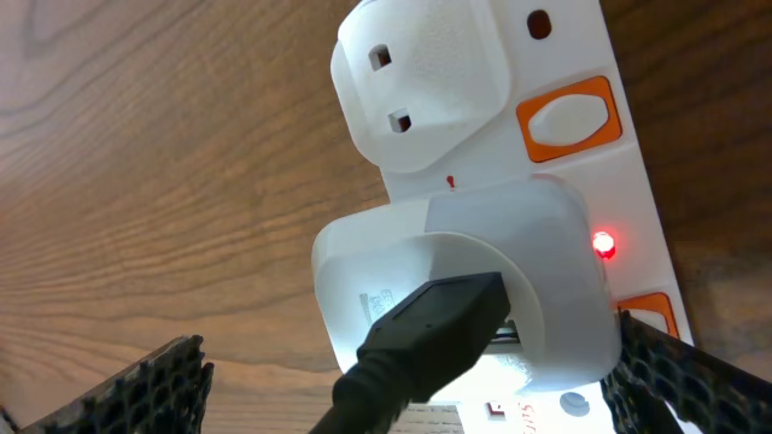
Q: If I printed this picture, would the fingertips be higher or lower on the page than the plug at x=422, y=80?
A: lower
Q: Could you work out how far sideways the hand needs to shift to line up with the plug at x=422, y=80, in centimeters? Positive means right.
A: 1.0
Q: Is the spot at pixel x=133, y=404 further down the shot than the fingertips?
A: yes
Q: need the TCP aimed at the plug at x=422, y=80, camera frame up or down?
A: up
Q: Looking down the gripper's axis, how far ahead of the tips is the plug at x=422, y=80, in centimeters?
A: 3.5
